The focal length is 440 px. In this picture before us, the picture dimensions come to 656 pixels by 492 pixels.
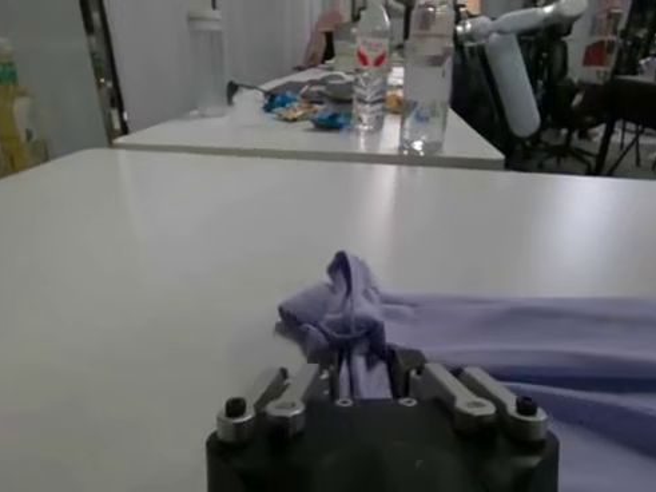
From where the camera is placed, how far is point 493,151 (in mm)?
648

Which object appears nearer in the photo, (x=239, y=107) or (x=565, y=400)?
(x=565, y=400)

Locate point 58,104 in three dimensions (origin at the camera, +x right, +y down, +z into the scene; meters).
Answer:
(-0.476, -0.248, 0.788)

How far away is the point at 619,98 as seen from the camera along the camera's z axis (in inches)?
101.15

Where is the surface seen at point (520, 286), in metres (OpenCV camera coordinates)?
(0.132, 0.028, 0.298)

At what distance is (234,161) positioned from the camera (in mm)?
578

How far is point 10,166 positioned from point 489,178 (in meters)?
0.67

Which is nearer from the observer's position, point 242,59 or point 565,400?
point 565,400

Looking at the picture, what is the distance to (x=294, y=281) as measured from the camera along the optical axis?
30.4 cm

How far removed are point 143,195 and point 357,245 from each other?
0.790 feet

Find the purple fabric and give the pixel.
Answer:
(342, 310)

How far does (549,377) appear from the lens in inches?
9.55

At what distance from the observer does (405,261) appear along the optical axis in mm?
330

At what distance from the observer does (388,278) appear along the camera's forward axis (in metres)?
0.31

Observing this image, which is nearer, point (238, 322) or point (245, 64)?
point (238, 322)

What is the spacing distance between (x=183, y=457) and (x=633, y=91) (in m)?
3.03

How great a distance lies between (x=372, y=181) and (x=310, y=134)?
0.929 feet

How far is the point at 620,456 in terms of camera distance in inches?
8.17
